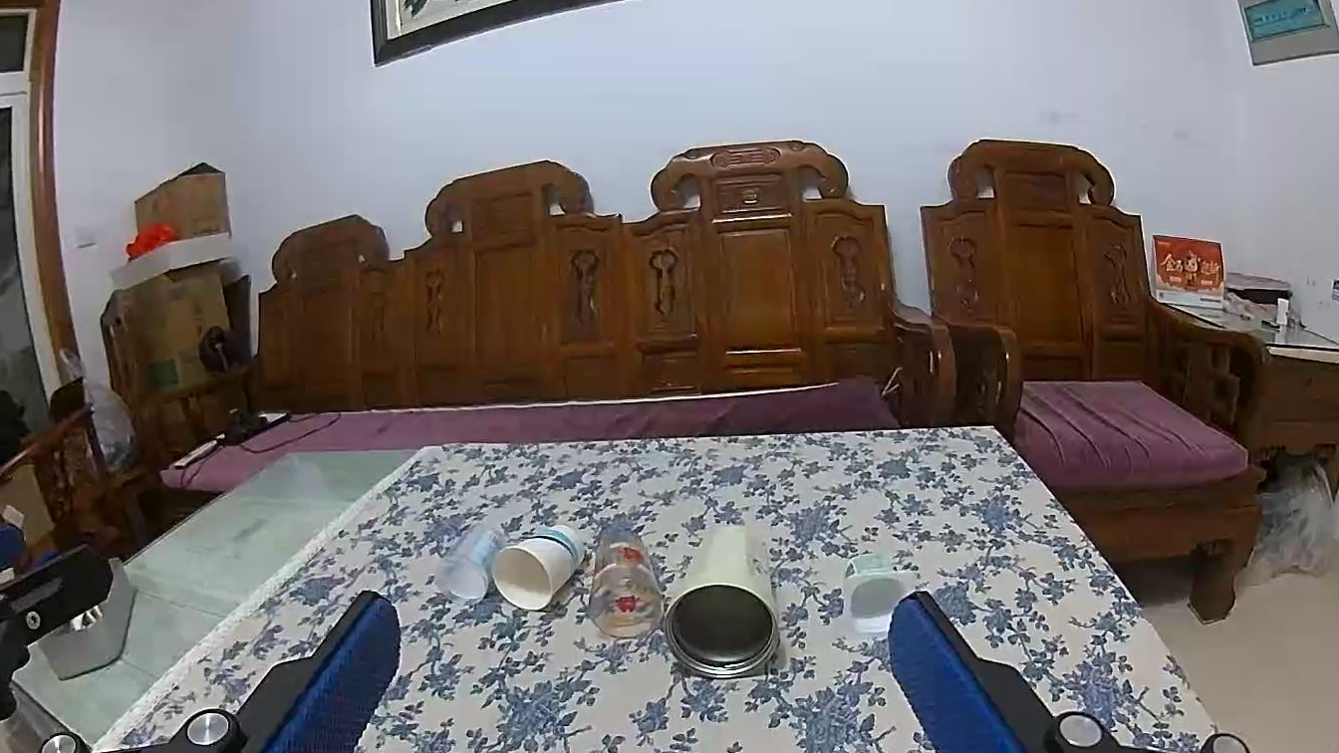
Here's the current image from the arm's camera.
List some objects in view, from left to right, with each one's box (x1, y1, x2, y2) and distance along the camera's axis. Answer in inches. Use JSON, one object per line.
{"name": "cardboard box", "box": [101, 264, 252, 410], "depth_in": 60.4}
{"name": "cardboard box", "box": [113, 262, 230, 396], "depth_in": 63.2}
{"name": "cardboard box", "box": [134, 163, 231, 239], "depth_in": 68.8}
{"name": "purple seat cushion", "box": [162, 377, 899, 492], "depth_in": 53.6}
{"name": "carved wooden sofa", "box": [254, 141, 893, 411], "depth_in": 61.3}
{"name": "white plastic cup", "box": [436, 523, 507, 602], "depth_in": 25.5}
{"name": "white paper cup", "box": [492, 525, 583, 611], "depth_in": 23.3}
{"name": "clear plastic cup", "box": [588, 528, 664, 638], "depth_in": 23.1}
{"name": "white paper cup", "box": [665, 526, 779, 678], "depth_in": 19.6}
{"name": "white plastic cup", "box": [844, 554, 916, 635], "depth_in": 19.1}
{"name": "wooden armchair", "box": [893, 140, 1265, 622], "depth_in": 54.4}
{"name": "purple seat cushion", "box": [1014, 380, 1248, 492], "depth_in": 38.2}

